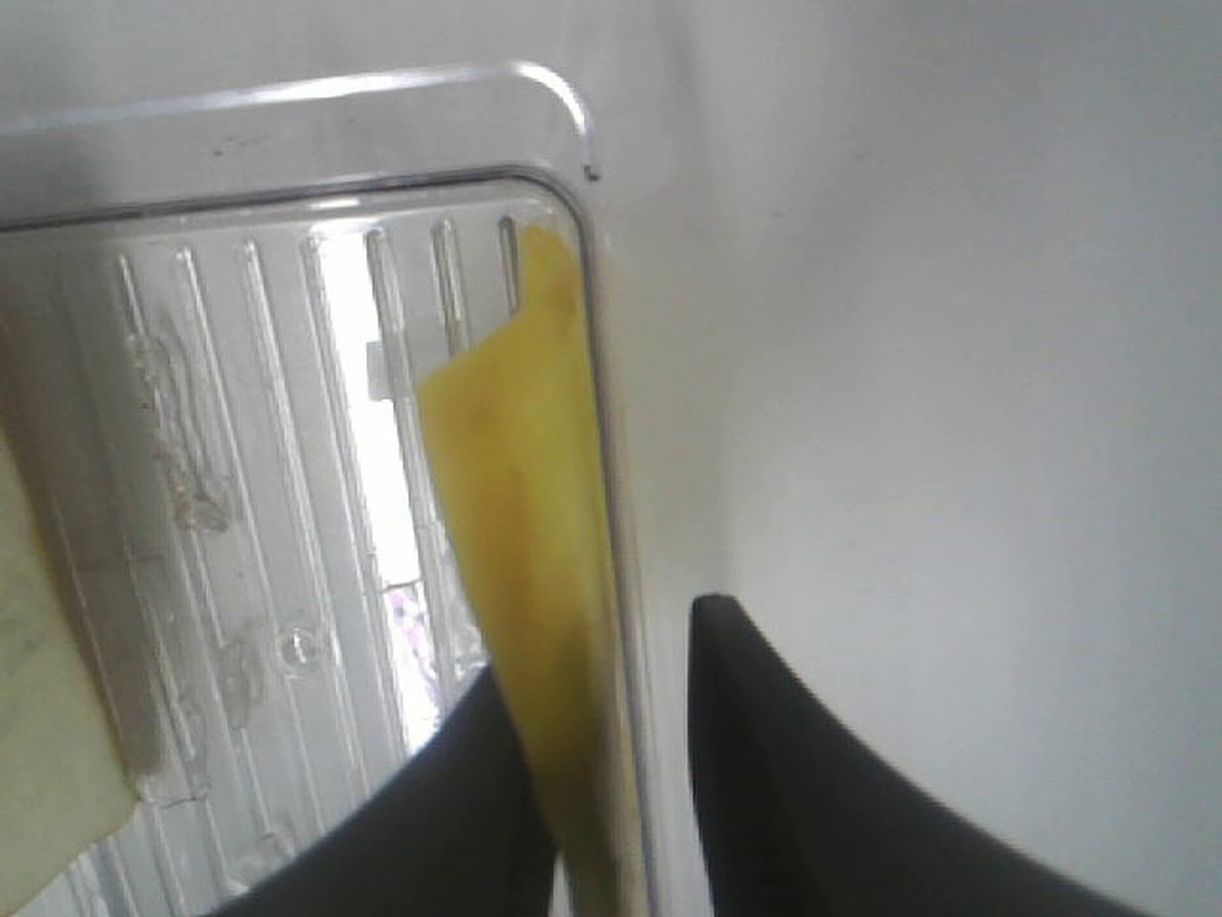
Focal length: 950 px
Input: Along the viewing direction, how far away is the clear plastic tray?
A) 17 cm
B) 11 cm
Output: A
